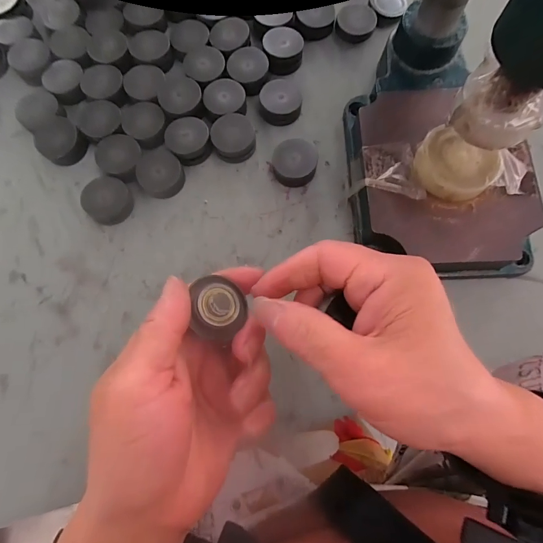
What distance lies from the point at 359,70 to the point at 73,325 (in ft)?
0.985

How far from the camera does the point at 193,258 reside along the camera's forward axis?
0.250 metres

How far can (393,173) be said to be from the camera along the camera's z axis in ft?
0.747

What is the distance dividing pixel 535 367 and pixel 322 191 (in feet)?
0.726

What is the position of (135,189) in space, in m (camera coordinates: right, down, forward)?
(-0.102, -0.062, 0.260)

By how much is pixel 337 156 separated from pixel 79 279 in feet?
0.699

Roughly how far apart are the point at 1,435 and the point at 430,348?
0.893 ft

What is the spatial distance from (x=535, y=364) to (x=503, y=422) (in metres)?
0.183

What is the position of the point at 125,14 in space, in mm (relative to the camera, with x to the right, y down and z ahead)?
(-125, -219, 294)

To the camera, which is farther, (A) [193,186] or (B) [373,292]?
(A) [193,186]

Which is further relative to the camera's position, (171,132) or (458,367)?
(171,132)

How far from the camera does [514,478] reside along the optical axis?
13.5 cm

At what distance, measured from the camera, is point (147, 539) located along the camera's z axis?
14.1cm

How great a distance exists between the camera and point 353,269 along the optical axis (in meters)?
0.149

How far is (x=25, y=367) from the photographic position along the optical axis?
0.233 m

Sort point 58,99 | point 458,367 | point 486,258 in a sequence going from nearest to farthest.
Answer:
1. point 458,367
2. point 486,258
3. point 58,99

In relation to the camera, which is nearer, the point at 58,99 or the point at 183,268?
the point at 183,268

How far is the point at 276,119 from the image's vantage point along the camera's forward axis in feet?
0.878

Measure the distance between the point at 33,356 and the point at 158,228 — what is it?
121 mm

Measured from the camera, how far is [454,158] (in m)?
0.213

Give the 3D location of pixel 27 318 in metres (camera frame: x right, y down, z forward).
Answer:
(-0.171, 0.033, 0.243)

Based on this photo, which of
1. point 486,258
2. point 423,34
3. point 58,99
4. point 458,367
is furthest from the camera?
point 58,99

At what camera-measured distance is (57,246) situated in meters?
0.257
